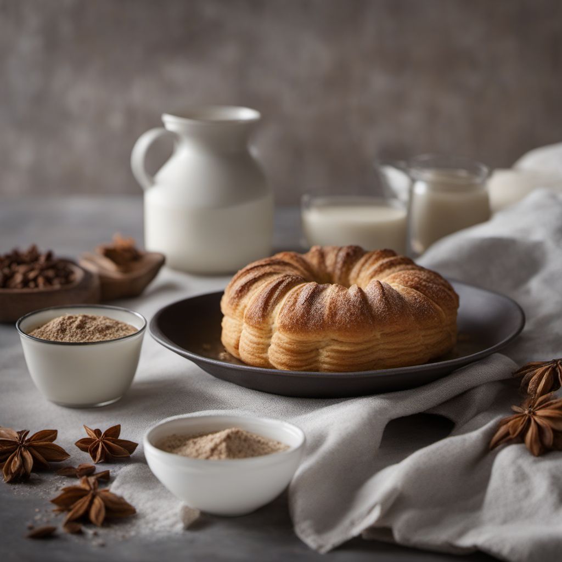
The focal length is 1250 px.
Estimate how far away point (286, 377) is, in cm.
70.7
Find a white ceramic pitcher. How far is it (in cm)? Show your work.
Pixel: (206, 192)
Endpoints: (200, 107), (214, 272)
Apparent size = sqrt((214 - 200)**2 + (272 - 107)**2) = 166 px
Real size ~ 13.3 cm
Depth = focal length * real size / apparent size = 1250 * 13.3 / 166 = 100.2 cm
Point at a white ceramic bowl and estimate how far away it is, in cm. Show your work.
Pixel: (225, 473)
Endpoints: (146, 461), (297, 465)
Apparent size = sqrt((297 - 146)**2 + (465 - 461)**2) = 151 px
Real size ~ 7.5 cm
Depth = focal length * real size / apparent size = 1250 * 7.5 / 151 = 62.1 cm
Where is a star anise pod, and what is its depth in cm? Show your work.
Pixel: (91, 503)
Endpoints: (52, 498), (136, 511)
Apparent size = sqrt((136 - 52)**2 + (511 - 498)**2) = 85 px
Real size ~ 4.3 cm
Depth = focal length * real size / apparent size = 1250 * 4.3 / 85 = 63.2 cm
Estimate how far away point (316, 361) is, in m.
0.729
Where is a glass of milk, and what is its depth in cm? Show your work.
Pixel: (354, 221)
Endpoints: (301, 215), (405, 227)
Apparent size = sqrt((405 - 301)**2 + (227 - 215)**2) = 105 px
Real size ~ 8.7 cm
Depth = focal length * real size / apparent size = 1250 * 8.7 / 105 = 103.6 cm
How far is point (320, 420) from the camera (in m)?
0.689
